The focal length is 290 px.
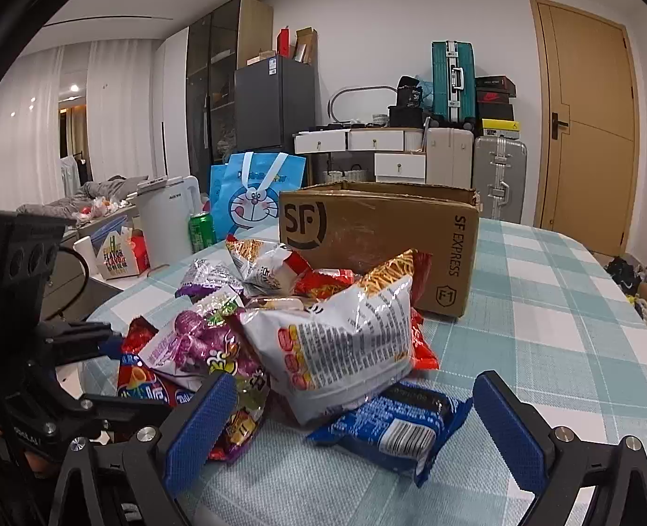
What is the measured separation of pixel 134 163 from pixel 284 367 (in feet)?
14.239

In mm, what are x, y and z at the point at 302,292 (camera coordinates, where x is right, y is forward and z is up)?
(-17, 236, -24)

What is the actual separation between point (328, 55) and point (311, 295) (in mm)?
3030

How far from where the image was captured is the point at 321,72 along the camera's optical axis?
97.54 inches

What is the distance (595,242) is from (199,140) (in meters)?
4.411

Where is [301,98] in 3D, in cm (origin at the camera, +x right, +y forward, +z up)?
(-25.7, 247.8, 161.6)

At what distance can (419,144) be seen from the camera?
192.8 centimetres

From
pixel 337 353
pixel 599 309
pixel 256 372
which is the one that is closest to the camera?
pixel 337 353

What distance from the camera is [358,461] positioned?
13.7cm

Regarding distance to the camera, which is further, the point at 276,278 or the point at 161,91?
the point at 161,91

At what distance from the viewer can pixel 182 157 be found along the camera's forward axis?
10.730ft

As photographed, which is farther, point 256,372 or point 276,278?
point 276,278

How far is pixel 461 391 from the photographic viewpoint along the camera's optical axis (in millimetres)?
177

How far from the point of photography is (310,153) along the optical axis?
2389 millimetres

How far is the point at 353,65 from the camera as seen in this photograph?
2.302m

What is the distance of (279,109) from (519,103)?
209.7 centimetres

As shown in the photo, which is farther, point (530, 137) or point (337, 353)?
point (530, 137)

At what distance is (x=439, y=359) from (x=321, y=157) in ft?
8.333

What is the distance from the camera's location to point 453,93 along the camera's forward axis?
1.657 m

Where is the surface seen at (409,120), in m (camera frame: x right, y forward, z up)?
(0.621, 1.939, 1.112)

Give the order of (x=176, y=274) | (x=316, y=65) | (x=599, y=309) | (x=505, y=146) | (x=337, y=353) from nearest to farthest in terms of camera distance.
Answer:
(x=337, y=353)
(x=599, y=309)
(x=176, y=274)
(x=505, y=146)
(x=316, y=65)

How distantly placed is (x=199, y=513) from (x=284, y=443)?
7.4 cm

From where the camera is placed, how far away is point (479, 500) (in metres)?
0.097
